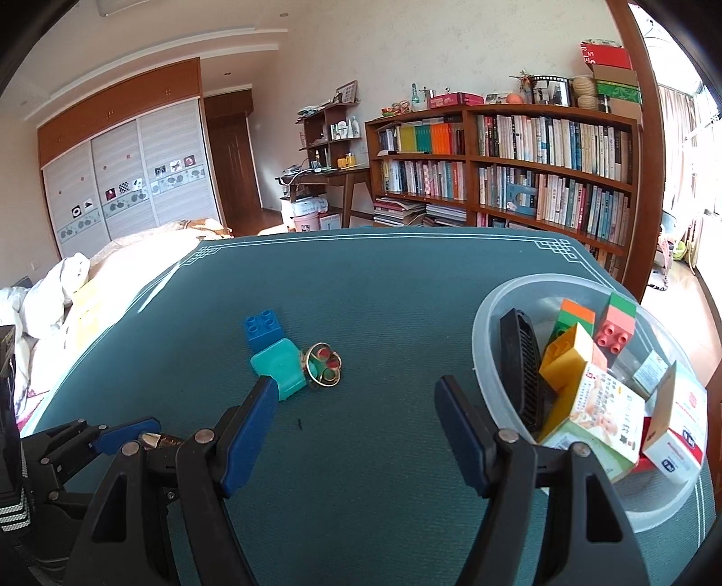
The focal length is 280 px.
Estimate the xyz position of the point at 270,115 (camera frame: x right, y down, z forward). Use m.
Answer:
(-1.227, -2.797, 3.171)

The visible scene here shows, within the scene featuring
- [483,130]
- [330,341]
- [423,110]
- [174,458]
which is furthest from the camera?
[423,110]

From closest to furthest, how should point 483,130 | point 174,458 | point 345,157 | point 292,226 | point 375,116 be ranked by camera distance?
point 174,458
point 483,130
point 375,116
point 345,157
point 292,226

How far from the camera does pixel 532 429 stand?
0.114 m

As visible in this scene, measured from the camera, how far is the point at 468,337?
8.62 inches

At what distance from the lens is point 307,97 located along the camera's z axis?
2.297 meters

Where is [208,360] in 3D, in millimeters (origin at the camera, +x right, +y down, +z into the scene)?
(-141, 50, 237)

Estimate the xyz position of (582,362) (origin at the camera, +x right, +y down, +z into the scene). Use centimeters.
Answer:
(12.8, 3.0, 11.5)

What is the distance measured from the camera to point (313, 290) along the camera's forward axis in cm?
31.7

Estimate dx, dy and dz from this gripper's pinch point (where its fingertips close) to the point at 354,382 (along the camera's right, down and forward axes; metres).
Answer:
(-0.002, 0.018, 0.070)

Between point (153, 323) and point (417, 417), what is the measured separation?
0.353 m

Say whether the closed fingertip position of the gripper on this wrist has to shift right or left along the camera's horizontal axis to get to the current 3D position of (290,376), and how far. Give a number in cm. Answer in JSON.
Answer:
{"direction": "left", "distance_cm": 4.8}

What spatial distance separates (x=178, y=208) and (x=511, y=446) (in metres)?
3.623

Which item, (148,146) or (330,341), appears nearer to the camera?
(330,341)

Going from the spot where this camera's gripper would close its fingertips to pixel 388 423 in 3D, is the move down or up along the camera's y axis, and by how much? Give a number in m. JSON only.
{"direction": "down", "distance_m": 0.037}

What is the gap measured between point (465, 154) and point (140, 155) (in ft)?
10.960

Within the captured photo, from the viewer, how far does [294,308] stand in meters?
0.293

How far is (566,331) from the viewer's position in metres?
0.153

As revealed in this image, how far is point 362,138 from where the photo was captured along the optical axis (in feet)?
6.424

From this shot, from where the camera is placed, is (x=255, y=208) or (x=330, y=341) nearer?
(x=330, y=341)

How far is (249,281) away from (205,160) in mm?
3337

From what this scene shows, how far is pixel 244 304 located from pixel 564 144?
48.98 inches

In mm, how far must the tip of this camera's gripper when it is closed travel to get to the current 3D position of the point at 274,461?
83

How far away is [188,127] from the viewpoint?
2.330 meters

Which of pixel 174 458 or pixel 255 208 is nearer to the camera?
pixel 174 458

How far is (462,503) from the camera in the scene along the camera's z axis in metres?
0.113

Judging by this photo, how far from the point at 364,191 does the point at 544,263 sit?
193.6 cm
